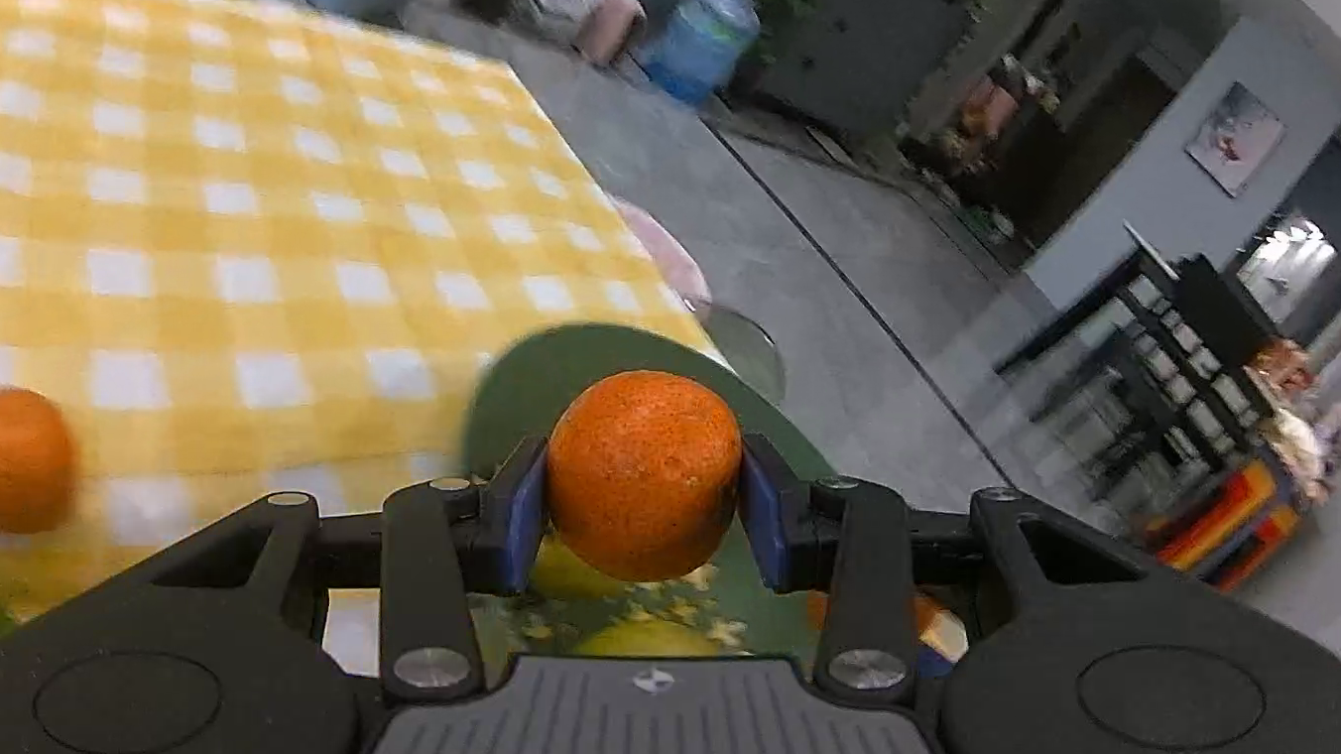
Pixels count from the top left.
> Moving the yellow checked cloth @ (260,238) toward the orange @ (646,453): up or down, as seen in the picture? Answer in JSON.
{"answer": "down"}
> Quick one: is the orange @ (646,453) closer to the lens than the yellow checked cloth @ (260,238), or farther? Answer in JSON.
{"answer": "closer"}
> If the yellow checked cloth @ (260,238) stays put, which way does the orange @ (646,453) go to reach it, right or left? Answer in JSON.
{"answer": "left"}
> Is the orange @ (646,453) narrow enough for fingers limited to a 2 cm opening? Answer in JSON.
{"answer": false}
